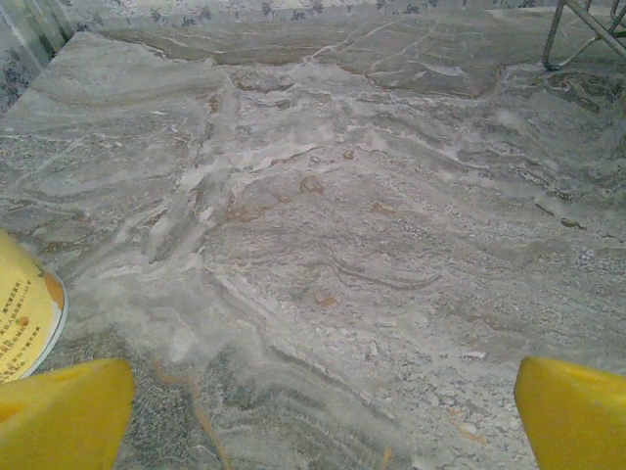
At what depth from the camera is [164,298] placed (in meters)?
0.182

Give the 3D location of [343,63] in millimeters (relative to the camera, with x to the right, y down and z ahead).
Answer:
(21, -138, 306)

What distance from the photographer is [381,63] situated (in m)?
0.302

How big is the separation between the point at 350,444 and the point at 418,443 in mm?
25

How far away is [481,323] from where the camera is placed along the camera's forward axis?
0.165 meters

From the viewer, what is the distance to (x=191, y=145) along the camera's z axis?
252mm

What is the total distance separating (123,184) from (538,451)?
0.238 metres

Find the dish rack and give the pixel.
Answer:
(585, 27)

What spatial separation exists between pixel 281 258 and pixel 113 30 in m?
0.330

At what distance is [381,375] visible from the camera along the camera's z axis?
154 millimetres

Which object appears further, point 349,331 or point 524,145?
point 524,145

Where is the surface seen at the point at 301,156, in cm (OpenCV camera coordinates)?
(-1.0, -4.9, 24.0)

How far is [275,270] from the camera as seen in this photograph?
0.617ft

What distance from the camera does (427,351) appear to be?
0.159m

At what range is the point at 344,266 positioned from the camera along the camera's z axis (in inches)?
7.37

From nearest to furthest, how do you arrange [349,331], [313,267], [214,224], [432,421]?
1. [432,421]
2. [349,331]
3. [313,267]
4. [214,224]

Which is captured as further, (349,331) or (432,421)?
(349,331)
